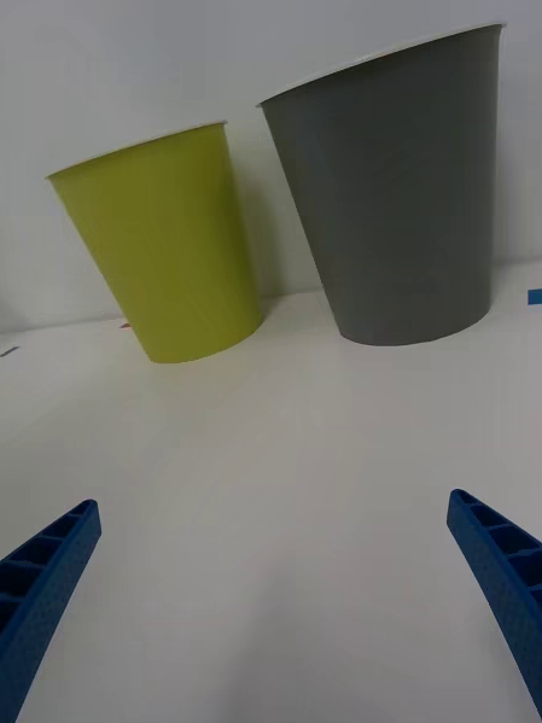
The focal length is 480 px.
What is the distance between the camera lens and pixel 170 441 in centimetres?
40.3

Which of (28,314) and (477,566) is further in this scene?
(28,314)

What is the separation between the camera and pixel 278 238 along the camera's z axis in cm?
64.0

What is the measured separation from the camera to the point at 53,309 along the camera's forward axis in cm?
87.9

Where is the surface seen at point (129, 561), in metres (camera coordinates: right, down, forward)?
(-0.087, 0.123, 0.288)

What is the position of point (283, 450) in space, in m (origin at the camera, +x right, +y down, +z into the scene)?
(0.009, 0.066, 0.347)

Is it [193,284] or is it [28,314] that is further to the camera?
[28,314]

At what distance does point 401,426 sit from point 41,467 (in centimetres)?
31.5

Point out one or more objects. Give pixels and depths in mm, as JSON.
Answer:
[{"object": "gray bin", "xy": [397, 202], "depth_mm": 376}, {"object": "light green bin", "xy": [175, 256], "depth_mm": 491}]

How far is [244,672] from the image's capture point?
0.676 ft

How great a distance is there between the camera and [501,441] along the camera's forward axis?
291 millimetres

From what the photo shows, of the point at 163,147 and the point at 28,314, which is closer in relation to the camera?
the point at 163,147

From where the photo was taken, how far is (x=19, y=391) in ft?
2.037

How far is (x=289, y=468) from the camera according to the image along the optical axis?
0.325m

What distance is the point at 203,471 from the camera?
35.1cm

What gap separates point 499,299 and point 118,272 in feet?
1.295

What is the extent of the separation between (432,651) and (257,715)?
7.7cm

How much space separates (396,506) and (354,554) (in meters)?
0.040
